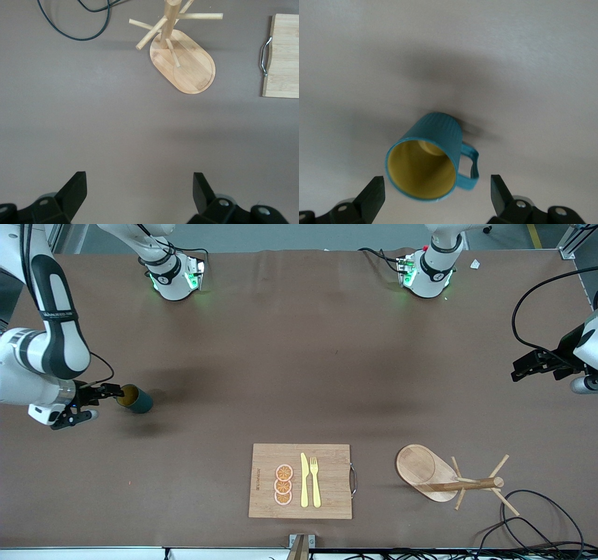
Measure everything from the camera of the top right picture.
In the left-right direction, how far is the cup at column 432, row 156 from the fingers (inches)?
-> 0.6 inches left
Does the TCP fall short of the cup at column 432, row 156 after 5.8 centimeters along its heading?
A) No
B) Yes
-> B)
